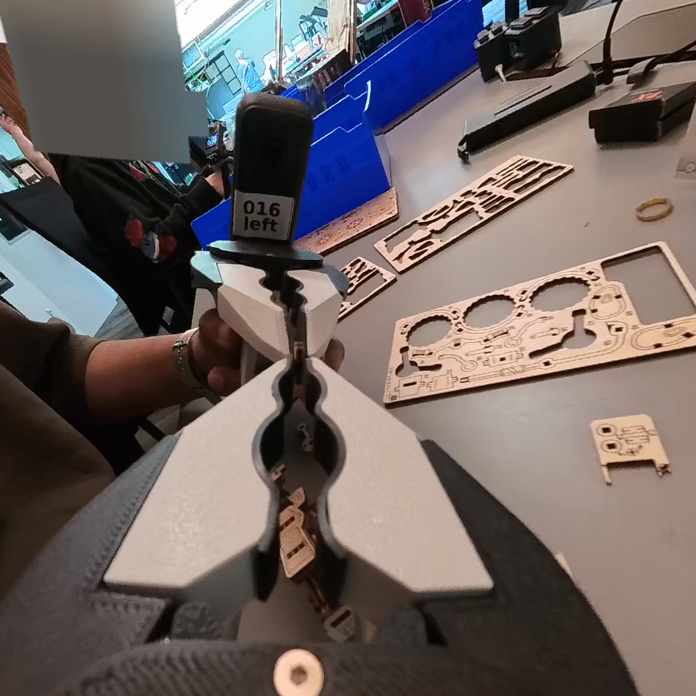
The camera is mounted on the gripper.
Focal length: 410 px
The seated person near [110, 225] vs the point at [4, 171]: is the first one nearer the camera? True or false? True
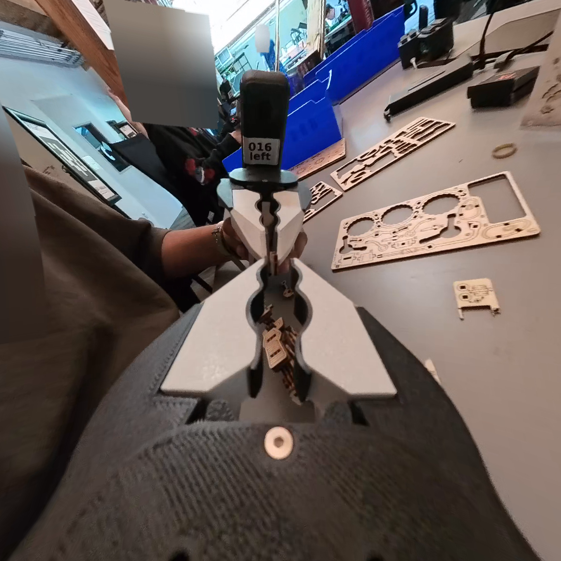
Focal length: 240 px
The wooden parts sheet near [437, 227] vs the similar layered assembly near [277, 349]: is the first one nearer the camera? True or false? False
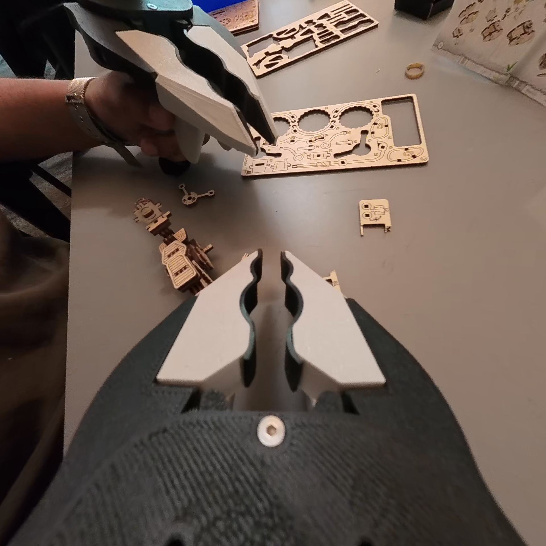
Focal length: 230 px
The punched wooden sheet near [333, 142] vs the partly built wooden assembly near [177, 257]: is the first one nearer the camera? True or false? False
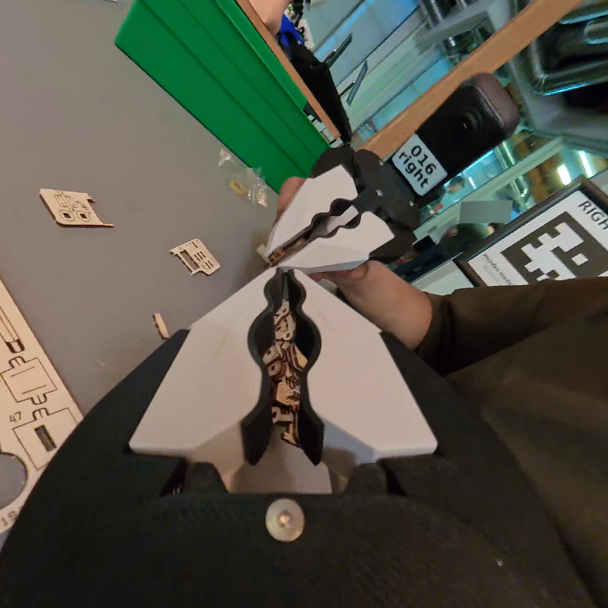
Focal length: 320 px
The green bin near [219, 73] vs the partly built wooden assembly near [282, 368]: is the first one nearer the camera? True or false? False
